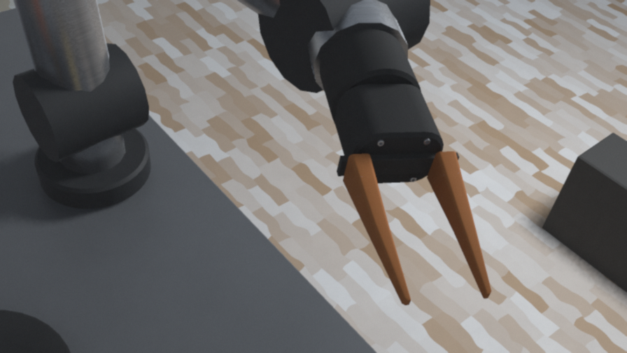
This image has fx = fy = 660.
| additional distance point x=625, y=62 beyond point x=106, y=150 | 1.86m. |
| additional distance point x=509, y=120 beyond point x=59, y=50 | 1.63m. |
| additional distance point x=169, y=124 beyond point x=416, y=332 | 0.48m. |
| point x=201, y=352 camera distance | 0.68m. |
